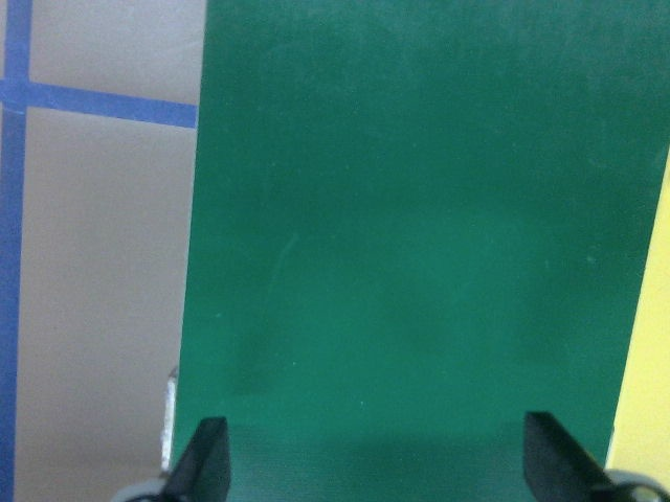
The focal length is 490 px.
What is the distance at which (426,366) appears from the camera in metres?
0.163

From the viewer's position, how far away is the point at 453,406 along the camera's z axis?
0.165m

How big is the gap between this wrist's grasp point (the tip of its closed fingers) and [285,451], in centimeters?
3.1

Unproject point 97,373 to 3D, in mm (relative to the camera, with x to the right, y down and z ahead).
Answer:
(-111, 57, 226)

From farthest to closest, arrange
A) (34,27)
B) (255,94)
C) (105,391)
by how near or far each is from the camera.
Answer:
(105,391)
(34,27)
(255,94)

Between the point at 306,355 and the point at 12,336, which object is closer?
the point at 306,355

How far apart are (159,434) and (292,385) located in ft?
0.360

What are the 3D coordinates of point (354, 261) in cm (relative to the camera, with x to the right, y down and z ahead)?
(0.6, 0.4, 15.6)

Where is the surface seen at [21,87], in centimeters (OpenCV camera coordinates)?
(-13.5, -7.0, 20.7)

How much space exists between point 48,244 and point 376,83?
163 mm

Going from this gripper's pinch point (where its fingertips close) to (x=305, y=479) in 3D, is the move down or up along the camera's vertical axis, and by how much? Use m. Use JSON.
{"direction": "down", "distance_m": 0.020}

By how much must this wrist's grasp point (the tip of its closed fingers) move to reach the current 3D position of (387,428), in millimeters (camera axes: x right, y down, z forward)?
(5, 2, 5)

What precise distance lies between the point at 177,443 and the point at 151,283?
0.279 ft

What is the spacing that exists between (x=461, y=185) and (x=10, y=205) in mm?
192

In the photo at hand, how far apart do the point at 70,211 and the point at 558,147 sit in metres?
0.198

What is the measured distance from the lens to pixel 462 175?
155mm

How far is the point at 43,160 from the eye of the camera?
211mm

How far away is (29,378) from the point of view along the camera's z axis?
0.737 feet

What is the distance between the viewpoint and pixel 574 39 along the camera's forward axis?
0.151 m

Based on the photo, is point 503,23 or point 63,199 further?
point 63,199

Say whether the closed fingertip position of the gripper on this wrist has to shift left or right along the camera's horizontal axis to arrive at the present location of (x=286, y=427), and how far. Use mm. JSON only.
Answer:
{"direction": "left", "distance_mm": 29}

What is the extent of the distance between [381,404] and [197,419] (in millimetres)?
61

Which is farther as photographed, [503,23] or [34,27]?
[34,27]

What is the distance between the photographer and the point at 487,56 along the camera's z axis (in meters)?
0.150

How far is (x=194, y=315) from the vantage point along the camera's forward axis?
15.4 cm

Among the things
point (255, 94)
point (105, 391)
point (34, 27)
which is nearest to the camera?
point (255, 94)

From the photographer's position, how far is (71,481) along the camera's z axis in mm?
233
